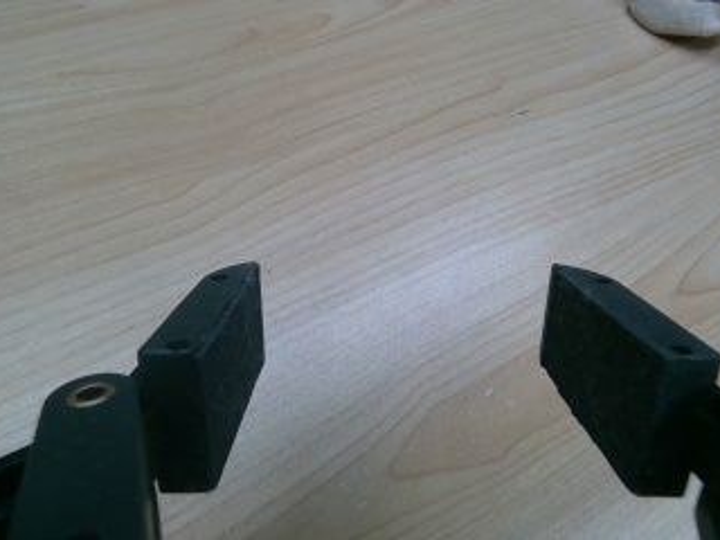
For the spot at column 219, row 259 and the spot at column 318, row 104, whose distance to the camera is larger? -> the spot at column 318, row 104
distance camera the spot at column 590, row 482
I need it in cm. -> 14.2 centimetres
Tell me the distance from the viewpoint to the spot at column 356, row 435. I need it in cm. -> 14.5 centimetres
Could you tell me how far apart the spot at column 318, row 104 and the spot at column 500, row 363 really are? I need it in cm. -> 14.4 centimetres
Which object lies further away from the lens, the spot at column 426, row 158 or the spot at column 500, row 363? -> the spot at column 426, row 158
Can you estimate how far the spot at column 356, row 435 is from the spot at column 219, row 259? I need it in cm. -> 7.9 centimetres
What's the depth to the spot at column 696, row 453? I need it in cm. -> 6.9 centimetres
